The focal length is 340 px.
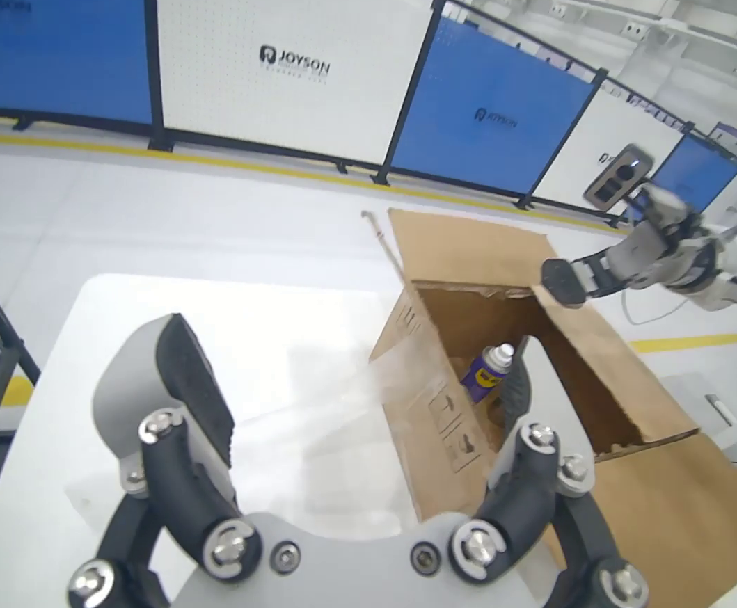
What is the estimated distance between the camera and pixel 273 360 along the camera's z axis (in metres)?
0.45

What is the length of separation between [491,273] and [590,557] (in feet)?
1.36

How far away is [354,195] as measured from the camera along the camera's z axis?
234.3cm

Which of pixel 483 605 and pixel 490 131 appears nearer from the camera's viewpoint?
pixel 483 605

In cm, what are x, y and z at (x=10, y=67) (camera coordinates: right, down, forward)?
(-181.8, -121.7, 151.9)

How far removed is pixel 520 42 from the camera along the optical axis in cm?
226.4

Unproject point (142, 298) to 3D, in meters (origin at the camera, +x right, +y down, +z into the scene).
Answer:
(-0.324, -0.009, 0.458)

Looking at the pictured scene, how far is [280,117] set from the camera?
2127 mm

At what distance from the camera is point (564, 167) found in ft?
9.87

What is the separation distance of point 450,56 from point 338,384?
8.082 ft

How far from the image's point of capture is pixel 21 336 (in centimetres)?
95.2

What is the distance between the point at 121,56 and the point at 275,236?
1247 millimetres

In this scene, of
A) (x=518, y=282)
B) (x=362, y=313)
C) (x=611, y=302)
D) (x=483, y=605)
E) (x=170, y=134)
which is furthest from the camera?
(x=611, y=302)

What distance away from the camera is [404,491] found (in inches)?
14.82

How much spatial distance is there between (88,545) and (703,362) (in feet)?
10.29

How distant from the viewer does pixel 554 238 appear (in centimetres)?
285.8

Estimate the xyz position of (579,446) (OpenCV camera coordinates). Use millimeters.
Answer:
(55, 37, 85)

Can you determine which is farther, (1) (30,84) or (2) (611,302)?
(2) (611,302)

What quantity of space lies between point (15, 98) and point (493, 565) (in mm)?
2718

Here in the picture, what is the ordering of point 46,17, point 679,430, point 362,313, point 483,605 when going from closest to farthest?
point 483,605, point 679,430, point 362,313, point 46,17

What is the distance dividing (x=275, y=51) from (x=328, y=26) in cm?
32.6

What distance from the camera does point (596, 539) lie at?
7.1cm

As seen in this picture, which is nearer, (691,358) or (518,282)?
(518,282)
